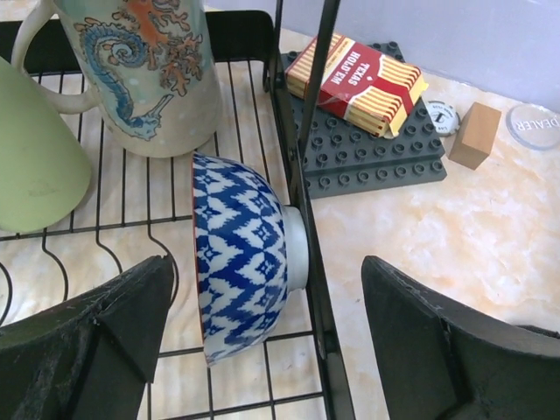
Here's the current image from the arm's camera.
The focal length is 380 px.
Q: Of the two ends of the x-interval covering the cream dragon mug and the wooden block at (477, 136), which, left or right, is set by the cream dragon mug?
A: Left.
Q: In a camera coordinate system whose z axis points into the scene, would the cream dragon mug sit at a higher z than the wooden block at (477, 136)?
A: No.
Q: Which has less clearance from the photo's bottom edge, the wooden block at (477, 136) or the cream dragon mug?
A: The wooden block.
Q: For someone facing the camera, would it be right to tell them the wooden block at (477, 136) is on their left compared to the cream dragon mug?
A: Yes.
